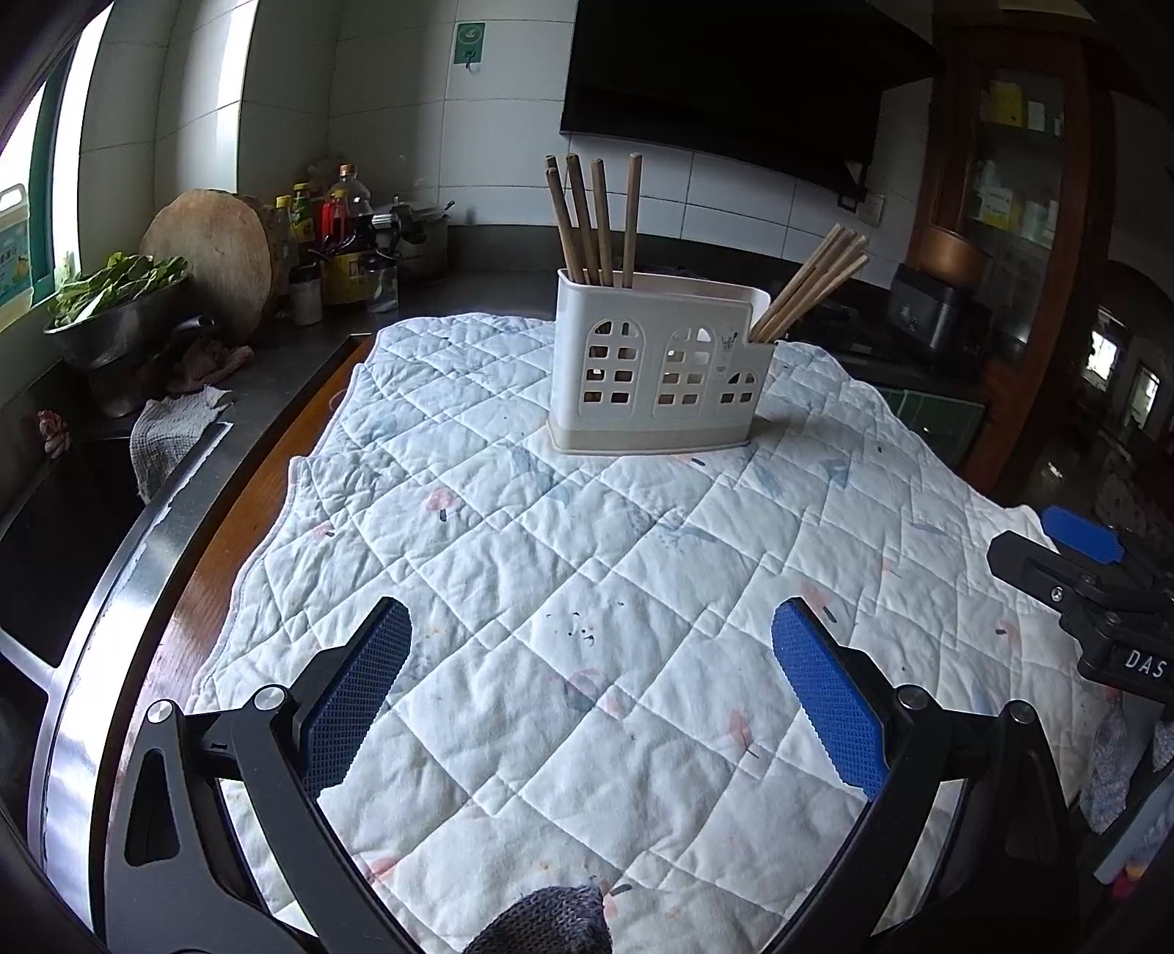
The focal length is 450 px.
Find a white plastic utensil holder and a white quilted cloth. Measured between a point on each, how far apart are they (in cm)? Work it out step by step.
White plastic utensil holder: pixel (658, 369), depth ≈ 34.9 cm
White quilted cloth: pixel (593, 707), depth ≈ 20.5 cm
Difference across the image ≈ 20.6 cm
Depth difference = 34.9 − 20.5 = 14.4 cm
Straight-line distance = √(difference across the image² + depth difference²) = √(20.6² + 14.4²) = 25.1 cm
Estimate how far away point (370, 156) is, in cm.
85.6
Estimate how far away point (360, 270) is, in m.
0.695
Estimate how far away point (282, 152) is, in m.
0.610
